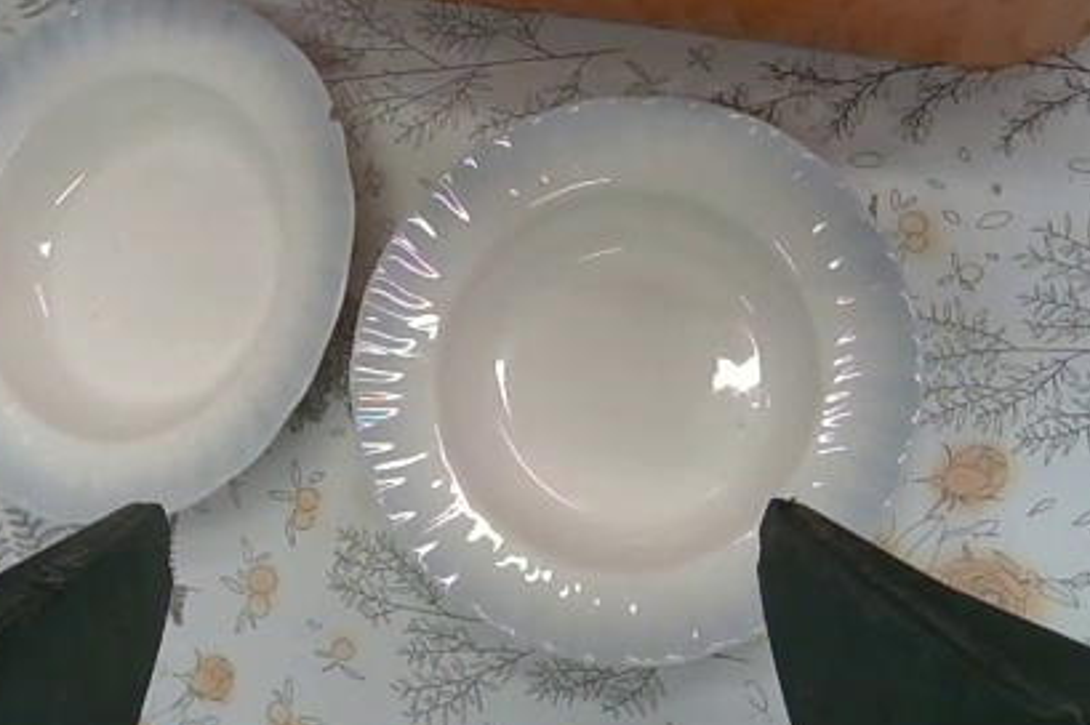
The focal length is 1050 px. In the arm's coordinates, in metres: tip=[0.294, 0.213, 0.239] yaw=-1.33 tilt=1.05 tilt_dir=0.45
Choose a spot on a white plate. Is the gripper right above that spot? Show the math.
White plate: pixel (635, 329)
Spot straight below the gripper: (681, 538)
Offset right in the image ≈ -0.014 m
Offset up in the image ≈ 0.071 m
Image right, in the arm's axes = (cos(yaw), sin(yaw)) = (cos(-1.33), sin(-1.33)) = (0.238, -0.971)
Image up, in the arm's axes = (-sin(yaw), cos(yaw)) = (0.971, 0.238)
Move = offset right * image right + offset up * image up = -0.014 * (0.238, -0.971) + 0.071 * (0.971, 0.238) = (0.066, 0.030) m
New position = tip + move = (0.294, 0.213) + (0.066, 0.030) = (0.360, 0.243) m
Distance to move = sqrt(0.066^2 + 0.030^2) = 0.072 m
Lined up (within 0.02 m)? 0.072 >= 0.02, so no
